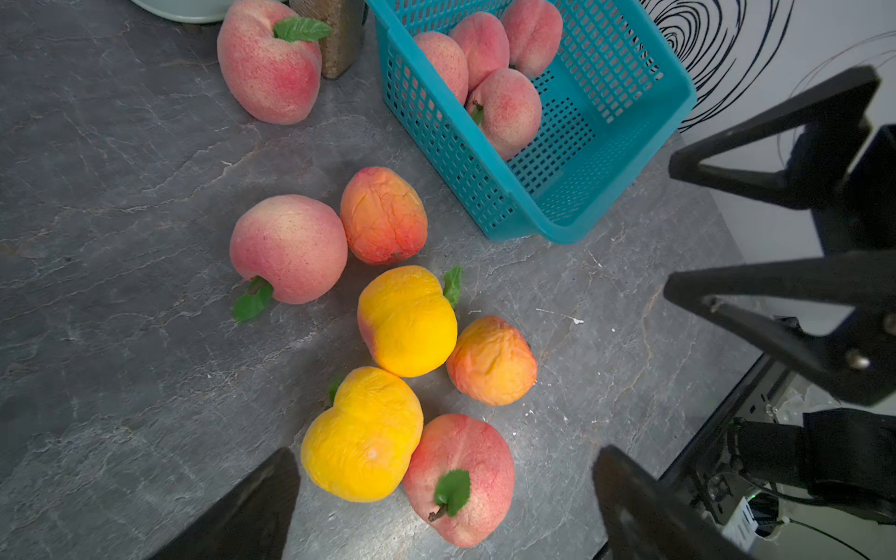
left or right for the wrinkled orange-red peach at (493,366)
In the photo, the wrinkled orange-red peach at (493,366) is found to the right of the gripper.
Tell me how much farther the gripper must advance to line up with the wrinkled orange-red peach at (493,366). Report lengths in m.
Looking down the gripper's axis, the fingertips are behind the wrinkled orange-red peach at (493,366) by 0.125 m.
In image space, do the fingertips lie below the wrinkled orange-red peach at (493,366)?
Yes.
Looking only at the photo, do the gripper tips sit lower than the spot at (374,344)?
Yes.
